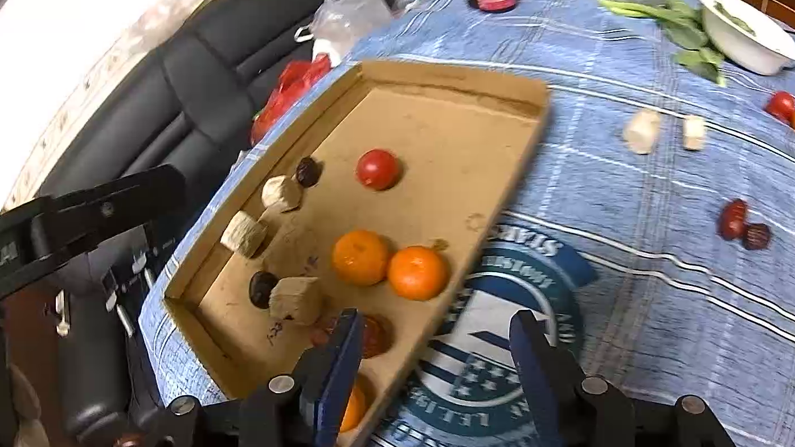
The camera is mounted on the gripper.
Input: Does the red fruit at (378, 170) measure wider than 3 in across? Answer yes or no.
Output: no
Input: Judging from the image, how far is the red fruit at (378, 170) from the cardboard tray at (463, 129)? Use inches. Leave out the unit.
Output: 3
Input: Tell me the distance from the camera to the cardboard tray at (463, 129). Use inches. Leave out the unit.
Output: 11
